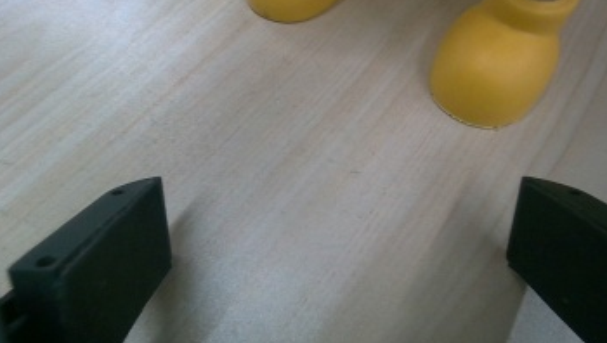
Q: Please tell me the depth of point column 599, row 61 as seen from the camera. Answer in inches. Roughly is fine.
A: 5 inches, roughly.
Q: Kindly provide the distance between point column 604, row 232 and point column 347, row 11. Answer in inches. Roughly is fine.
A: Roughly 4 inches in a straight line.
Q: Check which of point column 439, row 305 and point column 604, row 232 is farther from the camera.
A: Point column 439, row 305 lies farther out.
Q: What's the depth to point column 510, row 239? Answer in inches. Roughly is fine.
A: Roughly 4 inches from the viewpoint.
